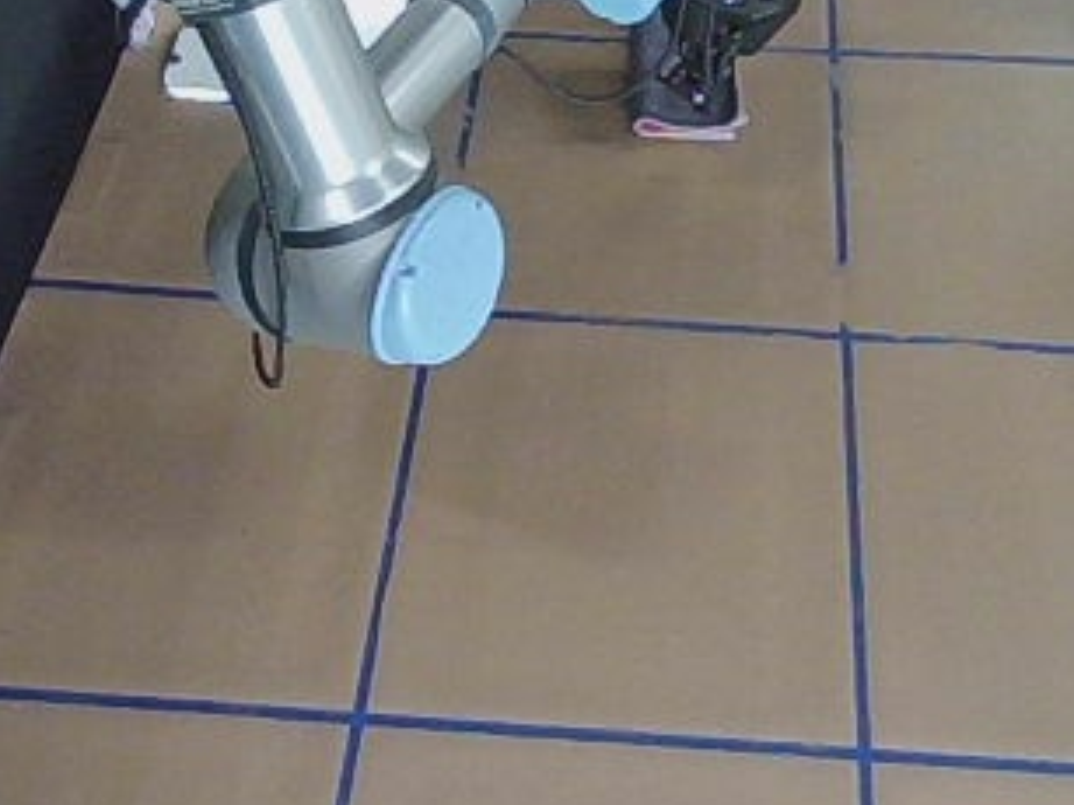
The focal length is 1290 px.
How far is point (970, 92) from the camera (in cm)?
142.5
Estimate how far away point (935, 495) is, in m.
1.136
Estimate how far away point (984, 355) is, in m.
1.225
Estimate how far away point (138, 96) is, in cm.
141.6
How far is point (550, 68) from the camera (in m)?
1.445
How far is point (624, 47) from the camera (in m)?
1.459
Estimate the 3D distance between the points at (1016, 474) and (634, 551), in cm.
34.8
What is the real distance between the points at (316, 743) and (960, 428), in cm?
62.1
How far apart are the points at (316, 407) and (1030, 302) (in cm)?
69.2
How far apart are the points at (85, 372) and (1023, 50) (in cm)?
105.8
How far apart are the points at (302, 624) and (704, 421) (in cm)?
39.5
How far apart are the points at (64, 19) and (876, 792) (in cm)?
123.1
